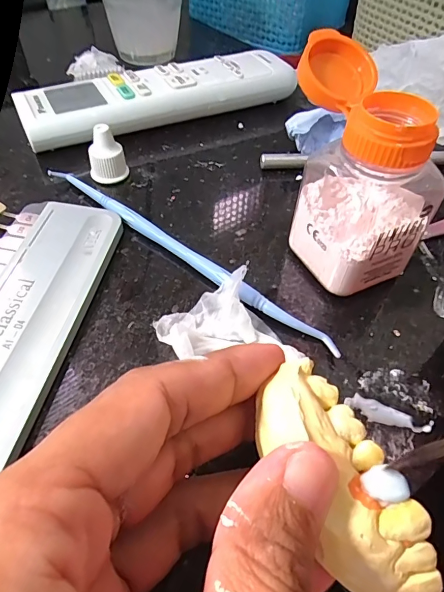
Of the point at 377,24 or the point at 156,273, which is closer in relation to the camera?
the point at 156,273

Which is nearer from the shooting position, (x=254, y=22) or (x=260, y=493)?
(x=260, y=493)

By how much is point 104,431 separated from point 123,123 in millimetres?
205

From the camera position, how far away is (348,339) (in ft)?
0.517

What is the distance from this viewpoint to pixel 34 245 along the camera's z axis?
0.568 feet

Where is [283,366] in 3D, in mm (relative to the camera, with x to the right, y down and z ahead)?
(17, 19, 112)

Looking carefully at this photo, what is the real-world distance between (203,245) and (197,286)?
0.086ft

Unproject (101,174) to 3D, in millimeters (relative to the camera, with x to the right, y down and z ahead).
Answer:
(-63, -64, 212)

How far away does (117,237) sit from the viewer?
0.606 ft

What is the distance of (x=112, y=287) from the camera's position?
169 mm

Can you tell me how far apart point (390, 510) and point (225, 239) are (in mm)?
131

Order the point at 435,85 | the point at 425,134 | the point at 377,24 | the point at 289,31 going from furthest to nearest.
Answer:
the point at 289,31 → the point at 377,24 → the point at 435,85 → the point at 425,134

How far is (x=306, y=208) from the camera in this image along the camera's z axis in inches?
6.45

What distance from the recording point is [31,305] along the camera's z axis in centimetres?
15.4

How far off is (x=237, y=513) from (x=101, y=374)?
0.267 feet

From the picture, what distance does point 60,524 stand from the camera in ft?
0.199

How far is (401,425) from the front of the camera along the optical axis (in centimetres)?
13.6

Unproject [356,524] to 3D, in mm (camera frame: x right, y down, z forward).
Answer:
(29, 50, 89)

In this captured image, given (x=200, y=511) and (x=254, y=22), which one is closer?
(x=200, y=511)

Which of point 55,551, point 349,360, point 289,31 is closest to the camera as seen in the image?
point 55,551

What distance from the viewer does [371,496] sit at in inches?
3.63

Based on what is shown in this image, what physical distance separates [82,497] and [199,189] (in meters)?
0.175
